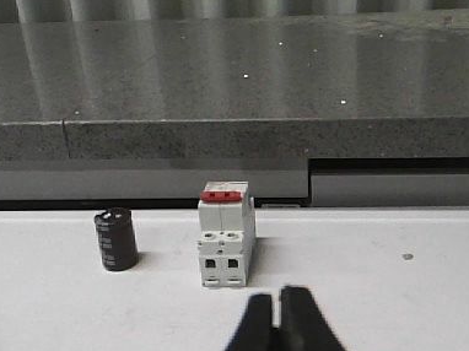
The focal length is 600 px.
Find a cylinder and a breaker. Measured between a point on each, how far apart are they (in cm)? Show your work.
Cylinder: at (113, 223), depth ≈ 49.3 cm
Breaker: at (225, 244), depth ≈ 46.4 cm
Offset across the image ≈ 9.4 cm
Depth offset = 49.3 − 46.4 = 2.9 cm
Straight-line distance = √(offset across the image² + depth offset²) = √(9.4² + 2.9²) = 9.8 cm
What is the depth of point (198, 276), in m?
0.498
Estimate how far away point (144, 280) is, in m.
0.498
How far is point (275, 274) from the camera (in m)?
0.497
